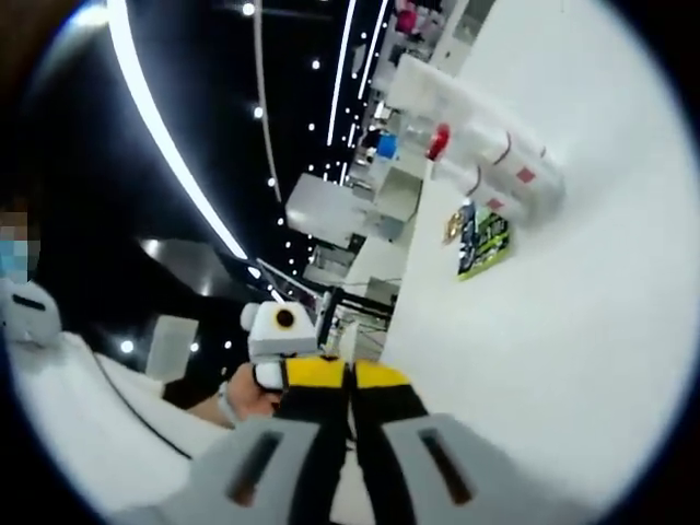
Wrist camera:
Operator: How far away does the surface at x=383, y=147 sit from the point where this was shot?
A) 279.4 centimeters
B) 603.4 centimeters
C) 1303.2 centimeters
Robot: A) 279.4 centimeters
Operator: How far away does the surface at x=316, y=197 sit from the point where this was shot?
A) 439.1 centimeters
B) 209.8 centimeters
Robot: A) 439.1 centimeters
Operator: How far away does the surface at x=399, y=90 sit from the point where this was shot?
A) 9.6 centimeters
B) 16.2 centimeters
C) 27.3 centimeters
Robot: B) 16.2 centimeters
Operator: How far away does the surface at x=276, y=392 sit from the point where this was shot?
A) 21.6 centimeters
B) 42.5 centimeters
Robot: A) 21.6 centimeters
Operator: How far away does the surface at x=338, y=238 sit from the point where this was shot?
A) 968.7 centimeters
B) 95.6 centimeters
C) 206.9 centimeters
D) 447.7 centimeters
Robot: D) 447.7 centimeters
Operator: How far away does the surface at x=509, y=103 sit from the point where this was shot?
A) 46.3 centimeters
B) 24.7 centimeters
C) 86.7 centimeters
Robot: B) 24.7 centimeters
